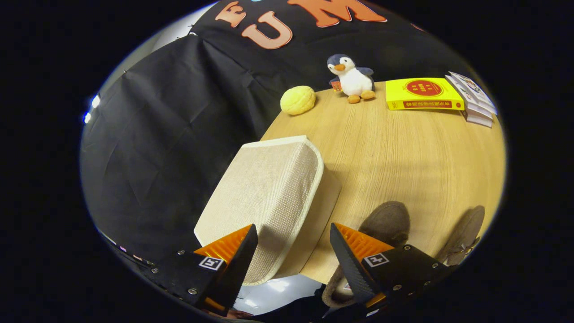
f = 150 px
The estimated depth of the plush penguin at pixel (x=352, y=78) from the camera is 39.3 cm.
Comparing how far the round light-wood counter at pixel (x=403, y=153) and the beige woven fabric storage box at pixel (x=264, y=202) are from the camera, the farther is the round light-wood counter.
A string stretched from the spot at (x=400, y=132) to the plush penguin at pixel (x=352, y=78) would measure 28.1 cm.
The camera is separated from the yellow ball at pixel (x=297, y=99) by 53.9 cm.
The spot at (x=310, y=137) sits 48.3 cm from the camera.
